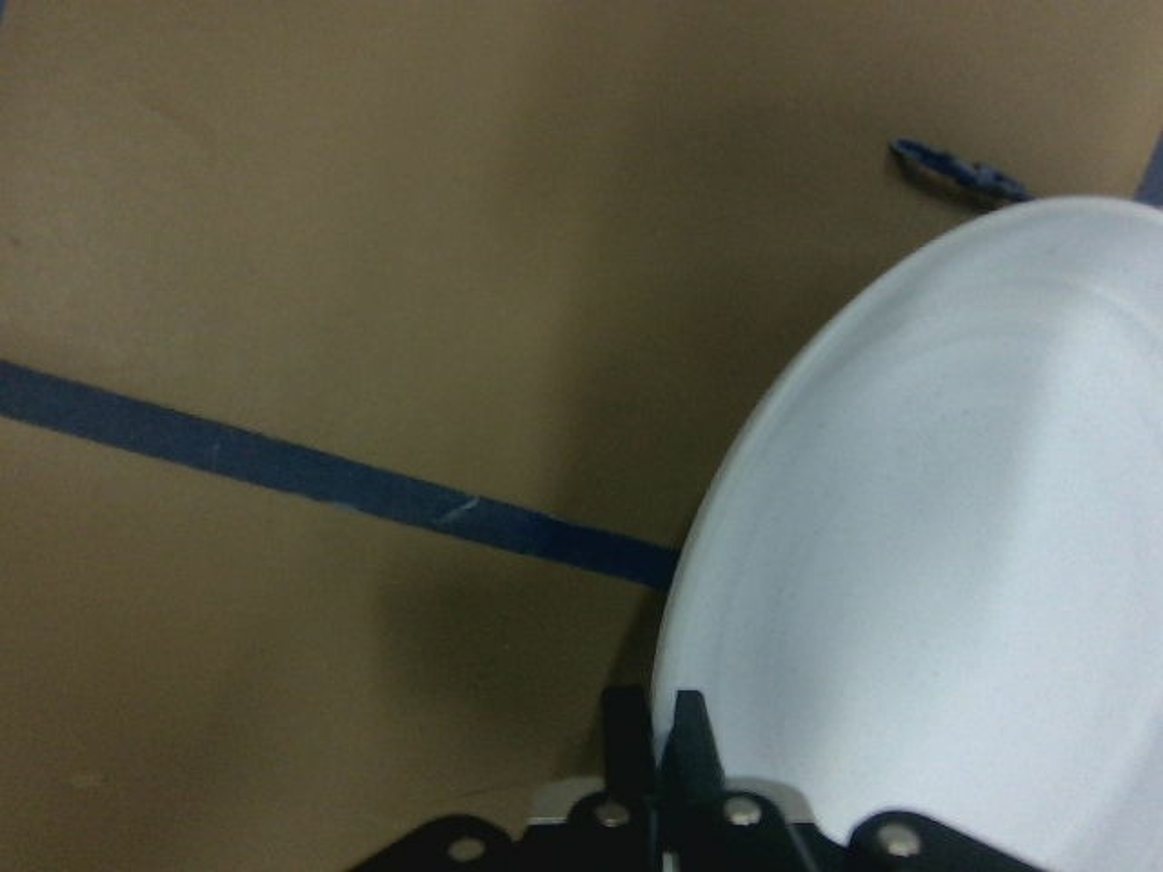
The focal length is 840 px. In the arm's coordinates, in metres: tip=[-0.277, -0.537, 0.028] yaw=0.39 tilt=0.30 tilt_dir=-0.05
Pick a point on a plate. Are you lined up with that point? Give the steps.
Plate: at (914, 609)
Spot straight below the gripper: (600, 657)
Error right in the image ≈ 0.079 m
Error up in the image ≈ 0.004 m
Image right, in the arm's axes = (cos(yaw), sin(yaw)) = (cos(0.39), sin(0.39)) = (0.925, 0.380)
Image up, in the arm's axes = (-sin(yaw), cos(yaw)) = (-0.380, 0.925)
Move = error right · image right + error up · image up = 0.079 · (0.925, 0.380) + 0.004 · (-0.380, 0.925) = (0.072, 0.034) m
Target = tip + move = (-0.277, -0.537) + (0.072, 0.034) = (-0.205, -0.503) m
Length of the move = √(0.072² + 0.034²) = 0.080 m
Lined up (within 0.02 m)? 0.080 ≥ 0.02, so no
